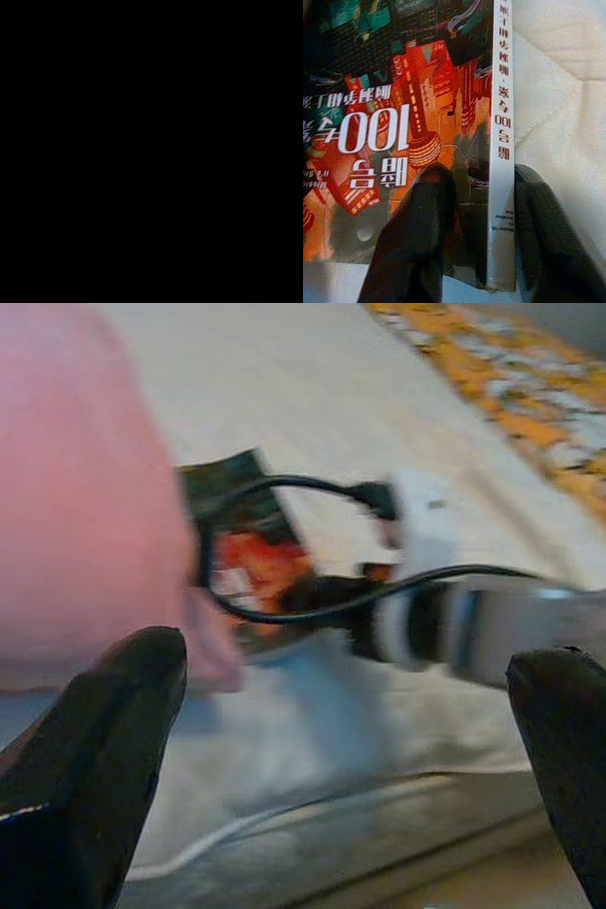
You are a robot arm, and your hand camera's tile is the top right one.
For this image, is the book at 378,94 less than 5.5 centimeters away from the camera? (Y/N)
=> N
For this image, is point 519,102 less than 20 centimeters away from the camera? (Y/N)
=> Y
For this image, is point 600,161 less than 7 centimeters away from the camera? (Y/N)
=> N
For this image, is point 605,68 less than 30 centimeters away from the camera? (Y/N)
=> Y
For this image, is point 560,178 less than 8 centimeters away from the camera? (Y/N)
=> N
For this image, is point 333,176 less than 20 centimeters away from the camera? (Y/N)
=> Y
